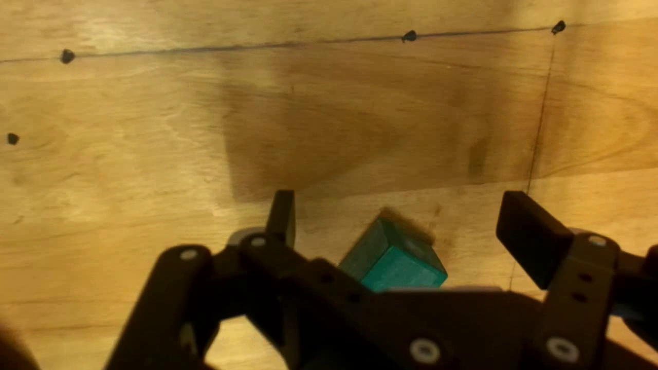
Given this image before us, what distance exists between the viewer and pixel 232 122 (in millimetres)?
180

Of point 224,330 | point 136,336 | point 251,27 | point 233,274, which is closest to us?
point 136,336

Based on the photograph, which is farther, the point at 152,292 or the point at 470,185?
the point at 470,185

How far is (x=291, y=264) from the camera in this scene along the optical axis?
9.9 centimetres

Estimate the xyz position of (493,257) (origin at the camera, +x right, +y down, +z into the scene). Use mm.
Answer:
(97, 42, 224)

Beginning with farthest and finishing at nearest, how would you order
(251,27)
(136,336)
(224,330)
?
(224,330) → (251,27) → (136,336)

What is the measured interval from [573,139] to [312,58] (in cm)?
14.4

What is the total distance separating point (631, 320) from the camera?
116 mm

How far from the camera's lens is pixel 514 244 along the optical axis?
5.87 inches

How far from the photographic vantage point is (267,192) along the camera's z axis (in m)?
0.196

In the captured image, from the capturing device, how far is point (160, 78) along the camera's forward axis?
0.169 meters

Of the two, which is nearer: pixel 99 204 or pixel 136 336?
pixel 136 336

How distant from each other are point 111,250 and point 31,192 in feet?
0.149

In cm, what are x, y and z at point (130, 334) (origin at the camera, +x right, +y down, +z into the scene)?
(-4.2, 3.1, 7.9)

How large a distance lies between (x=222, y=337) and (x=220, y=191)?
95mm

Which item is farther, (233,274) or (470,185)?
(470,185)

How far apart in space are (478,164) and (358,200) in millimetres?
67

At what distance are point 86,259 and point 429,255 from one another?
7.14 inches

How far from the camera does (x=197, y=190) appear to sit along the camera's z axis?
19.3cm

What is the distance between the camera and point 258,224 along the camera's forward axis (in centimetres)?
20.4

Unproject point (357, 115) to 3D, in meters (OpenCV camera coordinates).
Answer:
(0.013, -0.035, 0.185)

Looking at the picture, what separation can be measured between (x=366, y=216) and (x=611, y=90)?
0.456 feet

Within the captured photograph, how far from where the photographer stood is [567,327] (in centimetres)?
7.5
